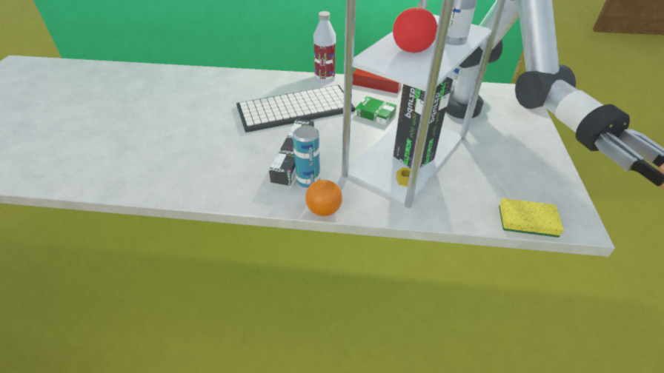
Query: which is deeper the block at pixel (x=375, y=81) or the spot at (x=293, y=294)
Result: The more distant is the spot at (x=293, y=294).
Query: I need to know which is nearer the camera, the sponge at pixel (x=530, y=217) or the keyboard at pixel (x=291, y=108).
Result: That would be the sponge.
Query: From the keyboard at pixel (x=291, y=108), how far is the sponge at pixel (x=530, y=217)?
Result: 636 millimeters or so.
Query: For this image, determine the depth of the spot at (x=150, y=262).
Result: About 1559 millimeters from the camera.
